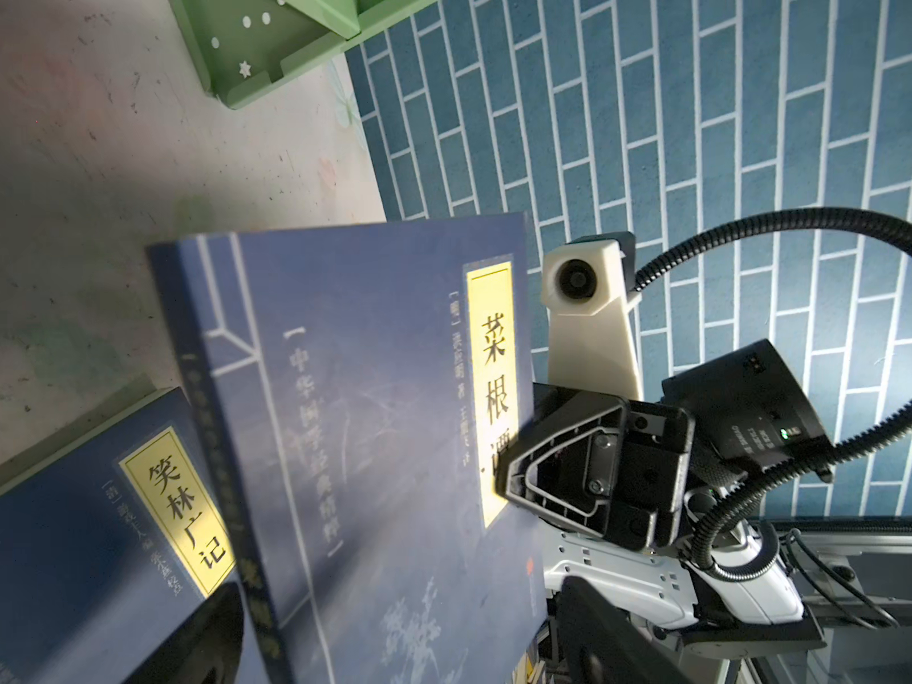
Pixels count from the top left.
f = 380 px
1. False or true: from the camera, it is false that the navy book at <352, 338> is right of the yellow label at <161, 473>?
false
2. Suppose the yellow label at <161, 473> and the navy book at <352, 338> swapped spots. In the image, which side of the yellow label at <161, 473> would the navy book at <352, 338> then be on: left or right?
left
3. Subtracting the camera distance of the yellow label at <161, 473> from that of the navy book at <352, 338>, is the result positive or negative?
negative
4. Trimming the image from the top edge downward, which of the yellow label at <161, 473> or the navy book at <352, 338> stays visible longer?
the yellow label
